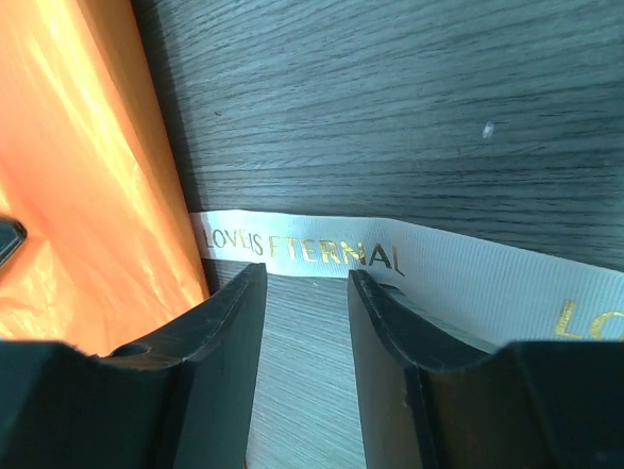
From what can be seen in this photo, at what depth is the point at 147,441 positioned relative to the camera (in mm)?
55

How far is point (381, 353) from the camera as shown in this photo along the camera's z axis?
3.21 inches

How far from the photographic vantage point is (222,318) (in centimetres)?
9.4

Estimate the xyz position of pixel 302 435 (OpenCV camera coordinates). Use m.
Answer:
(-0.005, 0.110, 0.228)

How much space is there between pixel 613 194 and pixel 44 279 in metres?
0.330

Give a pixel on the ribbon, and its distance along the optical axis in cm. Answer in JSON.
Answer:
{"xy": [428, 271], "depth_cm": 12.9}

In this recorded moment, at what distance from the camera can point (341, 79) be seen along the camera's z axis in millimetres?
123

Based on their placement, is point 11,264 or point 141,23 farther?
point 11,264

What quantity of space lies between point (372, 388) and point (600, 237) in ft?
0.206

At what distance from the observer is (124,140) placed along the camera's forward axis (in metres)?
0.164

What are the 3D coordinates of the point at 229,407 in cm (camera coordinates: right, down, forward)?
(-1.8, 3.7, 8.9)

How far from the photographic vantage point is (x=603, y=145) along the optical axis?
8.8cm

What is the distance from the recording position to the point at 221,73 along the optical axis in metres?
0.155

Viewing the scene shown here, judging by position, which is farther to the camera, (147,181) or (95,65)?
(147,181)

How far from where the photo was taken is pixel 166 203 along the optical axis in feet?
0.599

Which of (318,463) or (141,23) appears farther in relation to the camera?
(318,463)

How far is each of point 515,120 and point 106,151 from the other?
0.152 metres
